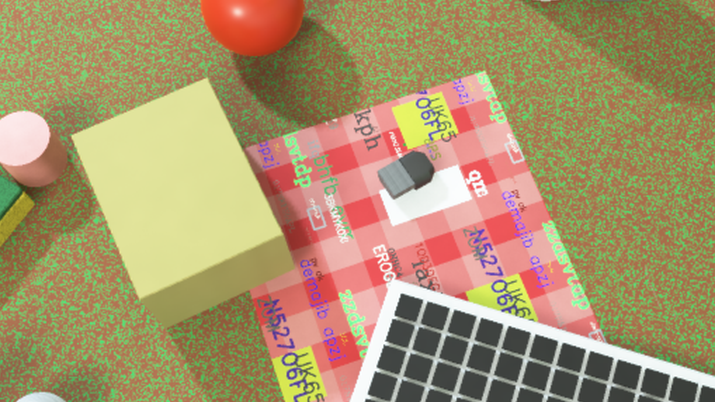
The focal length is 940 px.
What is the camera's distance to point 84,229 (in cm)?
68.7

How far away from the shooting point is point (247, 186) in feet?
2.024

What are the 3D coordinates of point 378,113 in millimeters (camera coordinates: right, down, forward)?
(16, -66, 712)

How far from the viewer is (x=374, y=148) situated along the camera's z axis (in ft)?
2.299

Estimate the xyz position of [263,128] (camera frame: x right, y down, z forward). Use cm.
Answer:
(-7.1, -5.4, 71.2)

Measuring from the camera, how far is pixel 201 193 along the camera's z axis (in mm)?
617

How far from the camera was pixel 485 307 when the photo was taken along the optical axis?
25.05 inches

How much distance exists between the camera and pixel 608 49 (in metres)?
0.724

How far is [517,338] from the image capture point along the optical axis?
62.2 cm

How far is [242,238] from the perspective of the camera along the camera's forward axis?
60.3 centimetres

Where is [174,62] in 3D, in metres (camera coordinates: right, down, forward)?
(-0.141, -0.106, 0.738)

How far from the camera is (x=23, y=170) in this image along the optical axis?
2.217 ft
